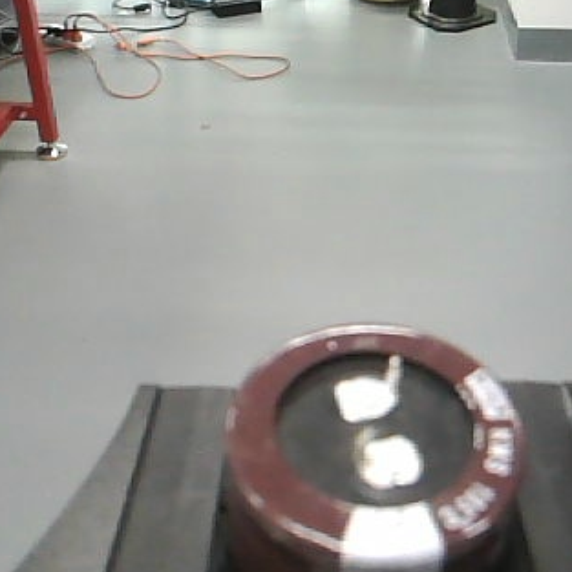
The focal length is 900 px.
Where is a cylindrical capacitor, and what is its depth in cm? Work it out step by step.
Position in the image: (373, 443)
Endpoints: (227, 498), (514, 498)
Span in pixels = 514 − 227 = 287 px
Actual span ≈ 2.8 cm
Depth = focal length × actual span / span in pixels = 900 × 2.8 / 287 = 8.8 cm
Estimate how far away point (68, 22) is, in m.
3.16
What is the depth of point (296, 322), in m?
1.84
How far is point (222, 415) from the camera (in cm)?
10.8
